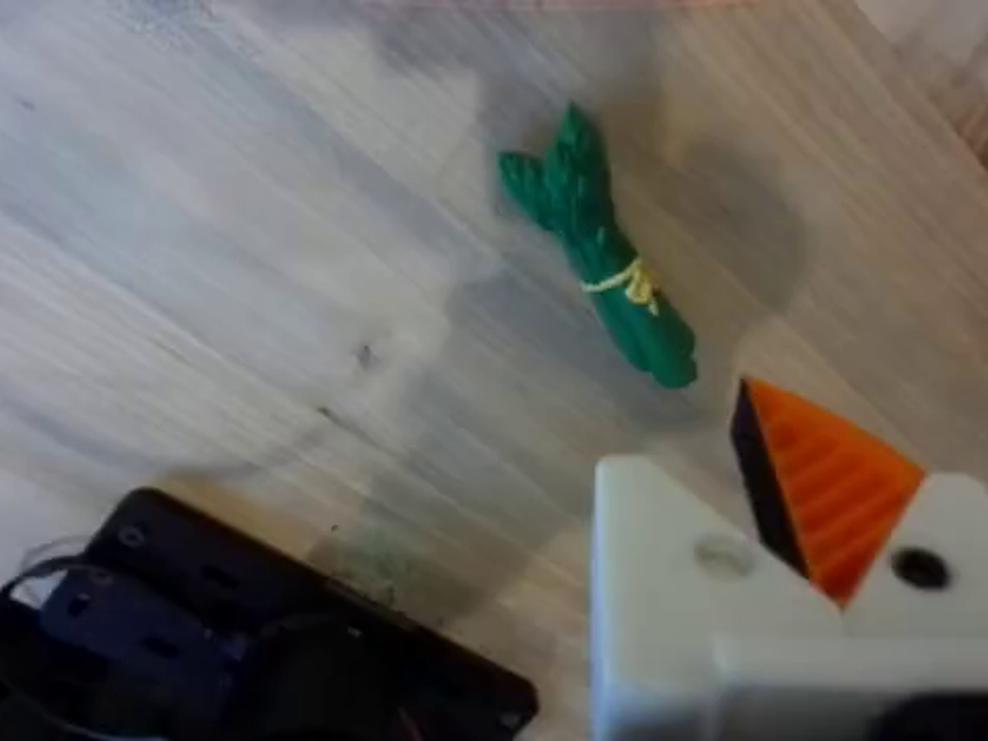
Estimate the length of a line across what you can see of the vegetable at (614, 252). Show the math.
Real size: about 9.7 cm
Edges: (543, 148), (697, 372)
Size in the image = sqrt((697 - 543)^2 + (372 - 148)^2) = 272 px
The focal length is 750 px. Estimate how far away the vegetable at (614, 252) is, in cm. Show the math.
Distance from the camera = focal length * real size / size in the image = 750 * 9.7 / 272 = 26.7 cm
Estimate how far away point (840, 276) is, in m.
0.29
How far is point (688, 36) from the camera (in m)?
0.25
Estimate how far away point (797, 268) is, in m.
0.29
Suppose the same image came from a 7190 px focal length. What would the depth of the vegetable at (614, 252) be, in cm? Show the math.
Distance from the camera = focal length * real size / size in the image = 7190 * 9.7 / 272 = 256.4 cm
